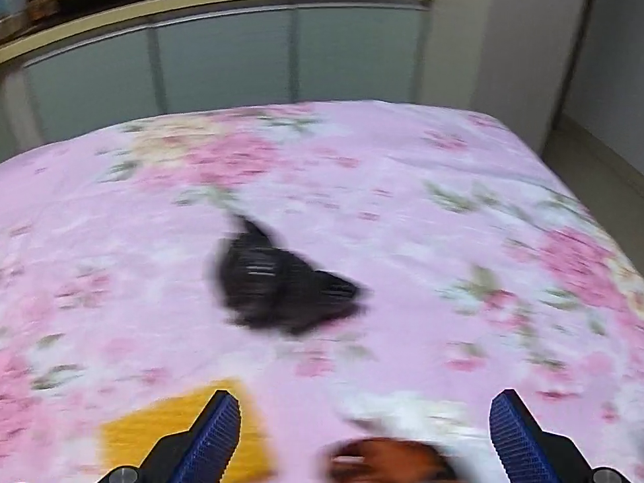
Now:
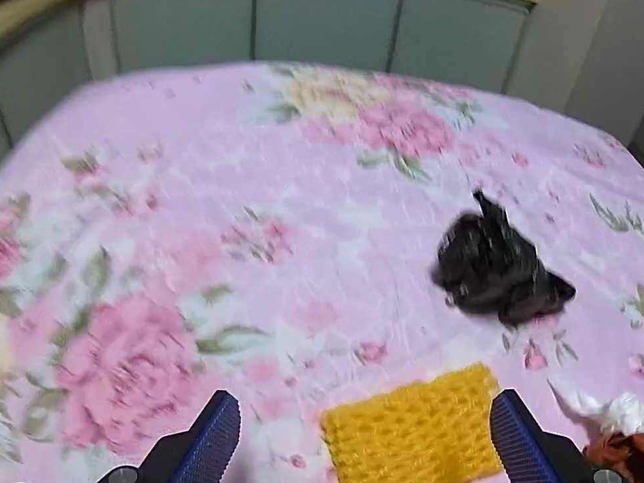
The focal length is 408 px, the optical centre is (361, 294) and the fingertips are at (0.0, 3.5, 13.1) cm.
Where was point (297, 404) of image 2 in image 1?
[93, 423]
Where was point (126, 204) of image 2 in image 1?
out of view
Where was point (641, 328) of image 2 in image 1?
[474, 314]
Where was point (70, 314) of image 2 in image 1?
out of view
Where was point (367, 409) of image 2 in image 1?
[122, 424]
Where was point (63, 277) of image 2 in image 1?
out of view
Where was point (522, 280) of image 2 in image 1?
[276, 291]
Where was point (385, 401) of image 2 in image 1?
[137, 416]
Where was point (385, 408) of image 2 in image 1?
[136, 421]
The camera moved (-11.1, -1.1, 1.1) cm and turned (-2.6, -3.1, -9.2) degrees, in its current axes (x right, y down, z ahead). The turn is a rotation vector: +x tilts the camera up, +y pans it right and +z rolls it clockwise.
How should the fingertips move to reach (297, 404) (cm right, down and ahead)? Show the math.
Match in image 1: (93, 423)
Lens distortion: too large to triangulate
Depth ~ 17.2 cm
Right of the camera ~ -2.8 cm
Down from the camera ~ 4.8 cm
Offset = (right, down, depth) - fingertips = (-2.8, 4.8, 17.2) - (0.0, 3.5, 13.1) = (-2.8, 1.3, 4.1) cm
Between the fingers? no
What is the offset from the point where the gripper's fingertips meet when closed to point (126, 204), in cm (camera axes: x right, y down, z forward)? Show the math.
Match in image 1: out of view, so can't triangulate
Depth ~ 22.3 cm
Right of the camera ~ -14.9 cm
Down from the camera ~ -5.7 cm
Offset = (right, down, depth) - fingertips = (-14.9, -5.7, 22.3) - (0.0, 3.5, 13.1) = (-14.9, -9.2, 9.2) cm
Between the fingers? no
